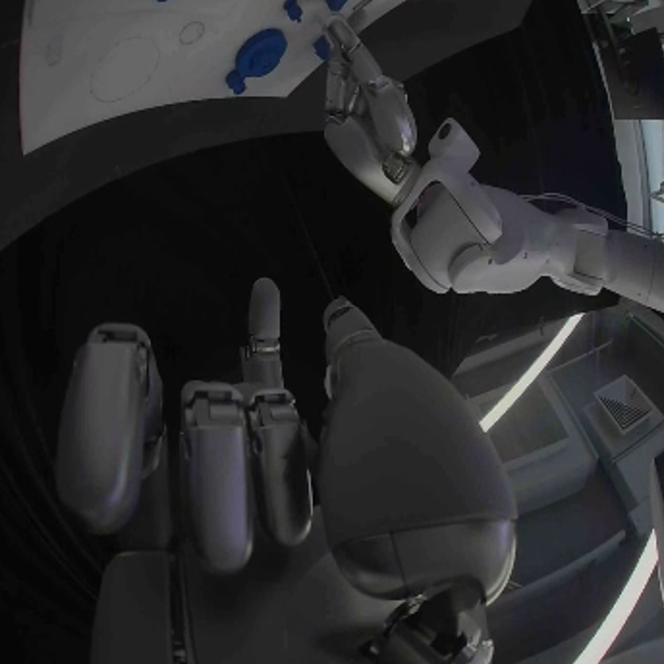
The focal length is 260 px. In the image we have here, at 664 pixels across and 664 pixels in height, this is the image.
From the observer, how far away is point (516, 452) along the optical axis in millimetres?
1973

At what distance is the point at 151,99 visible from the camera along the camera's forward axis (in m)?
0.183

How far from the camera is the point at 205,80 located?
0.709 ft

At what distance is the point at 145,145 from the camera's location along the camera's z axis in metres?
0.246

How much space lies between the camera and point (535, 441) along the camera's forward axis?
196.5 cm

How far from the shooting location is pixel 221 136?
37.1 centimetres

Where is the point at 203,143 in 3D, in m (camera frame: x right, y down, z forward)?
(-0.205, -0.253, 0.353)

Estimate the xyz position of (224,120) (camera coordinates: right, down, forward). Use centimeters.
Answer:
(-15.9, -26.5, 33.1)

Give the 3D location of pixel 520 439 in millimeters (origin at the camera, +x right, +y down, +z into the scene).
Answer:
(1795, 768, 2002)

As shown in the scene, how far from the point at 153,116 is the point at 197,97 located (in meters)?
0.056

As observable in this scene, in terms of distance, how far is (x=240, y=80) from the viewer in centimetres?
23.9

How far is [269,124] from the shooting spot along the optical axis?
45.0cm

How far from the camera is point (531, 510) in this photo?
1.920m
